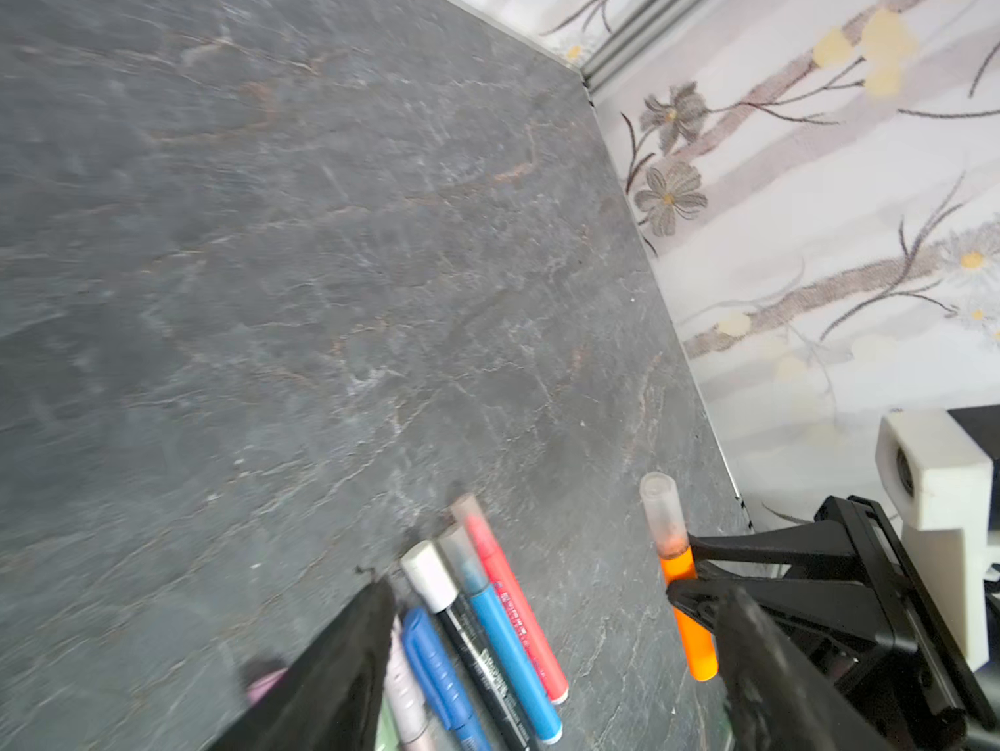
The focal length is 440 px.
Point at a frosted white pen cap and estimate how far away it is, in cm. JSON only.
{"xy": [424, 565], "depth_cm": 22.7}
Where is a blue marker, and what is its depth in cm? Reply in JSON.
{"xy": [454, 541], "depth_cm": 24.6}
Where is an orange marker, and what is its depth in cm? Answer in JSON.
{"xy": [660, 497], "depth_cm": 18.9}
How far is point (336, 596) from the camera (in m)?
0.20
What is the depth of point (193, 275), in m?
0.20
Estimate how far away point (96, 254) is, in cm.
17.4
